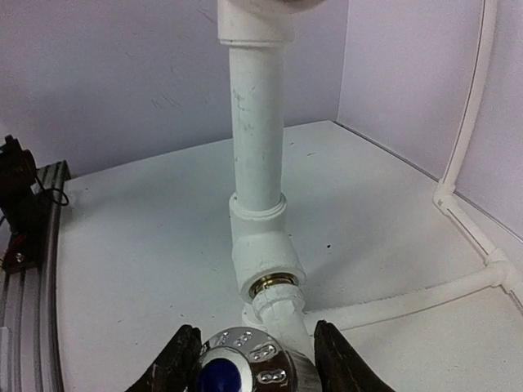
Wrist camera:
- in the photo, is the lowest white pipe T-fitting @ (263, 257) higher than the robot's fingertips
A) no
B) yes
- B) yes
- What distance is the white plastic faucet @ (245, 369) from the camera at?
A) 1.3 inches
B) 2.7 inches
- B) 2.7 inches
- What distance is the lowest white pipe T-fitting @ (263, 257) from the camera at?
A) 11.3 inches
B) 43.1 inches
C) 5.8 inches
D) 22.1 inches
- C) 5.8 inches
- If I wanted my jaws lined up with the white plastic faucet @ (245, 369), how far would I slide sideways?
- 0.2 inches left
